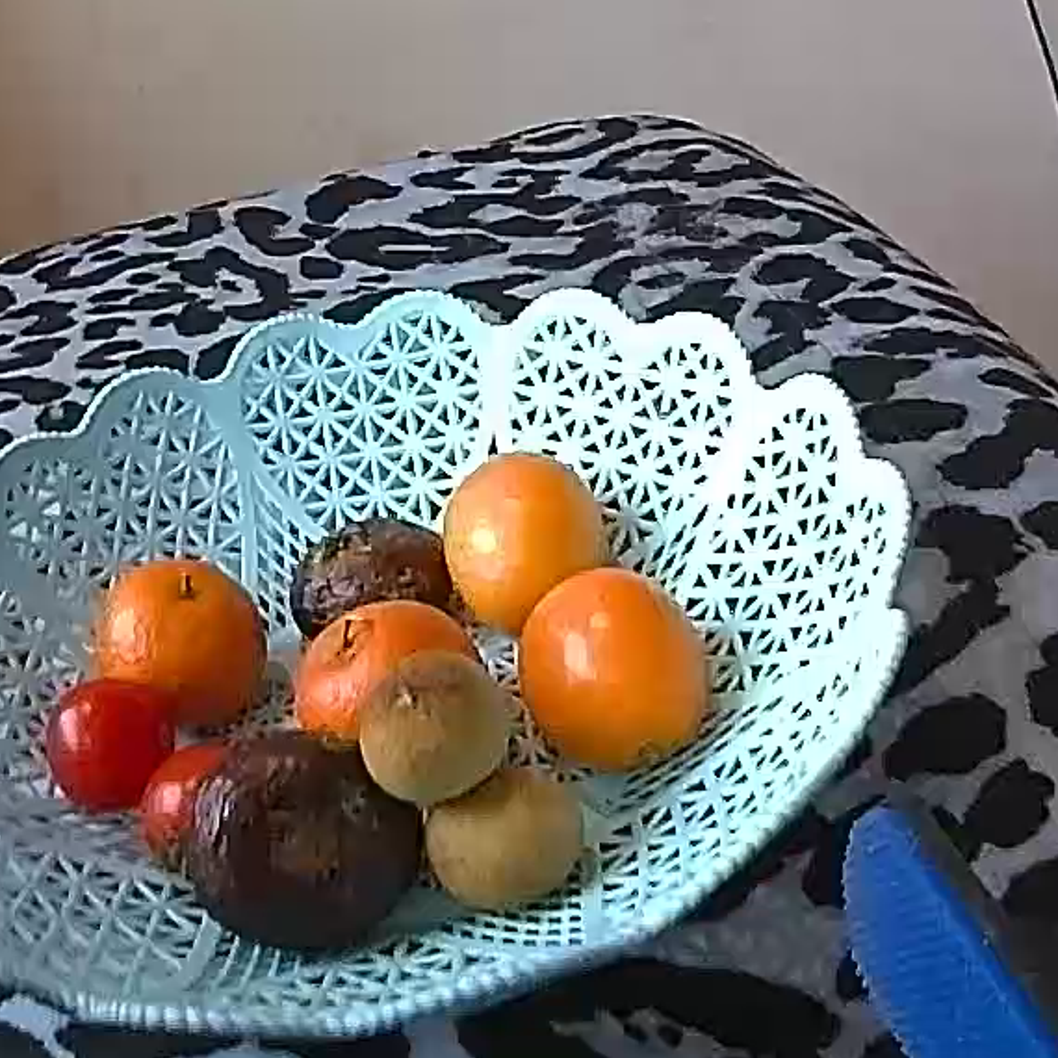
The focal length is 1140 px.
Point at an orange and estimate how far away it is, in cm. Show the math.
Location: (606, 654)
Endpoints: (566, 580), (656, 759)
Size in pixels = √((656 − 566)² + (759 − 580)²) = 200 px
Physical size ≈ 4.0 cm
Distance = focal length × physical size ÷ size in pixels = 1140 × 4.0 ÷ 200 = 22.8 cm
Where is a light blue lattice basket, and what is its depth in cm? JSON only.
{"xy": [741, 494], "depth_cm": 25.3}
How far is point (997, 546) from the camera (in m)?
0.254
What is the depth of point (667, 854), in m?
0.193
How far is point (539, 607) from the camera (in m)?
0.230
